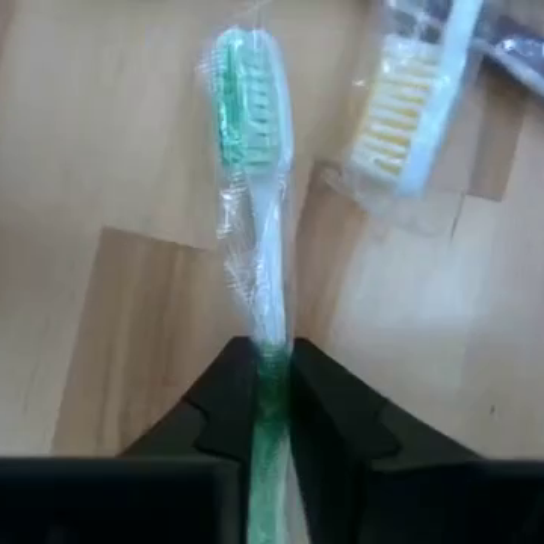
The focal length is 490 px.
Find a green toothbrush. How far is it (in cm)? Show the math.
Position in the image: (248, 82)
Opposite edges: (245, 31), (284, 499)
Apparent span = √((284 − 245)² + (499 − 31)²) = 470 px
Real span ≈ 8.5 cm
Distance from the camera = focal length × real span ÷ apparent span = 490 × 8.5 ÷ 470 = 8.9 cm
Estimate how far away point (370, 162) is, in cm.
8.6
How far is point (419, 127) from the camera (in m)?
0.09
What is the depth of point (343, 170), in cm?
8.6
